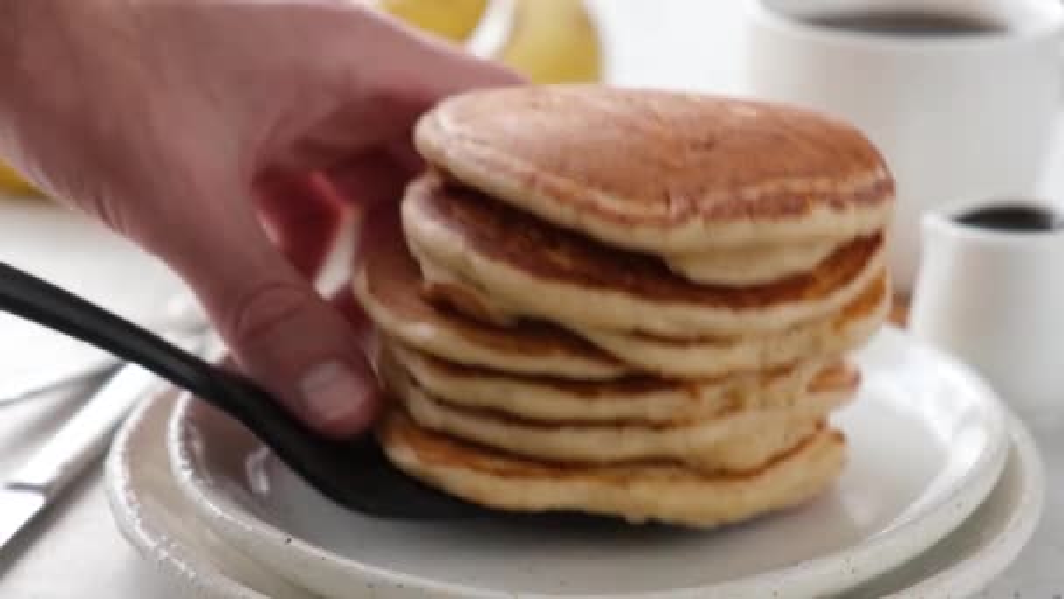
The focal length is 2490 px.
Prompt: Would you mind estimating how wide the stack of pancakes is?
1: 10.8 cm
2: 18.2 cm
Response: 1: 10.8 cm

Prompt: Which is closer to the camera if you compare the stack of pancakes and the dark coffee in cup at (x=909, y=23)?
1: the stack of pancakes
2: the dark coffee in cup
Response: 1: the stack of pancakes

